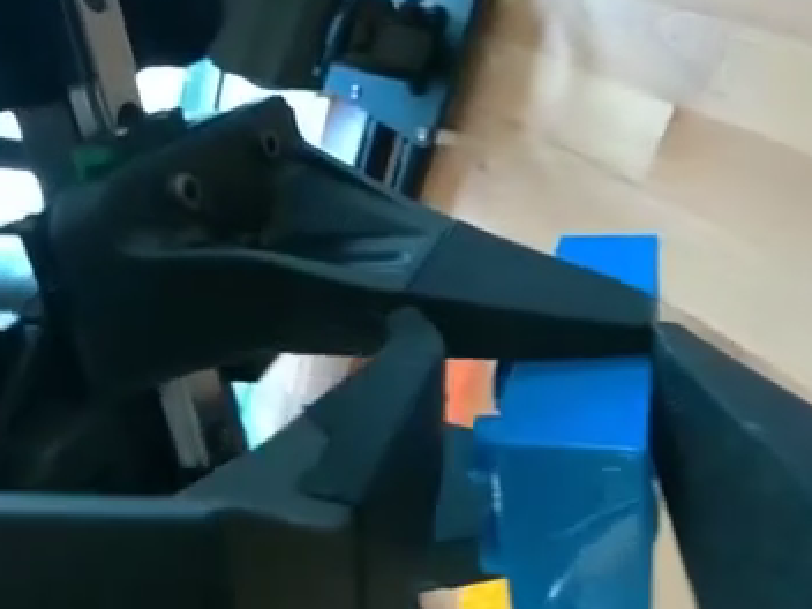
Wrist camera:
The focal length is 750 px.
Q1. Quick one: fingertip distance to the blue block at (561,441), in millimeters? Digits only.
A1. 16

